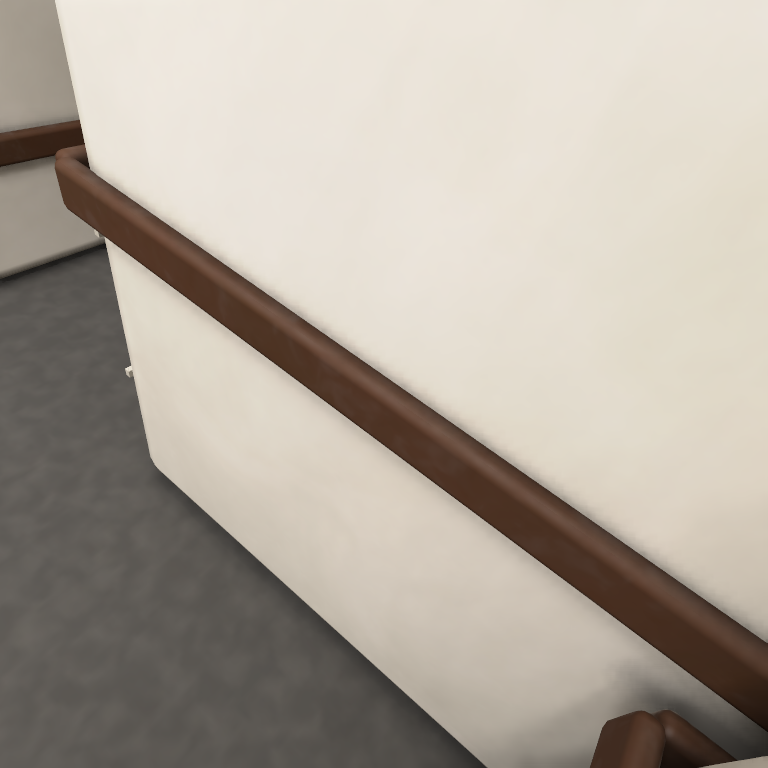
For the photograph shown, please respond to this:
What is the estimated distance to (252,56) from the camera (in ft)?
1.260

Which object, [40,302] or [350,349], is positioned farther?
[40,302]

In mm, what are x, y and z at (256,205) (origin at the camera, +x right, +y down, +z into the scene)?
(-119, -167, 467)

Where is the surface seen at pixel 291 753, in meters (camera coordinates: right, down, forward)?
(-0.154, 0.616, 0.831)

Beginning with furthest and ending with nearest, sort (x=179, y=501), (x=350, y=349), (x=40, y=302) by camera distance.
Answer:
(x=40, y=302) → (x=179, y=501) → (x=350, y=349)

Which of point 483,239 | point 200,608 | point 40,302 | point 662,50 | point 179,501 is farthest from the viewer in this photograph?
point 40,302

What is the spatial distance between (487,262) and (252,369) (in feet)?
1.199

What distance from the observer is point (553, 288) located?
33.7cm

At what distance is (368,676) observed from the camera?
93.3 centimetres

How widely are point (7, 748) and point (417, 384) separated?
872 millimetres

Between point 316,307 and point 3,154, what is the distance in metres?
1.174

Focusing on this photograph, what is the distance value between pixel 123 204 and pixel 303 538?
1.758 ft

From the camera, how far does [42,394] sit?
118.0cm

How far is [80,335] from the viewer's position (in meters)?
1.324

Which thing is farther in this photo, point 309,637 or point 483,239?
point 309,637

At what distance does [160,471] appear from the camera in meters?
1.116

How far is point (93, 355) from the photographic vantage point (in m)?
1.289

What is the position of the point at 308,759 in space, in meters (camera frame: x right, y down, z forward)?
(-0.126, 0.625, 0.831)

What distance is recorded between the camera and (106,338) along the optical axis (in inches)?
52.61

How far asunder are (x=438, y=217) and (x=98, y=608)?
3.108ft

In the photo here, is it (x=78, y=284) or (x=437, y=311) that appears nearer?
(x=437, y=311)

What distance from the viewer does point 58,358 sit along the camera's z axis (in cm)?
125.9

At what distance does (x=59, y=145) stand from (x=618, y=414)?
1.483m
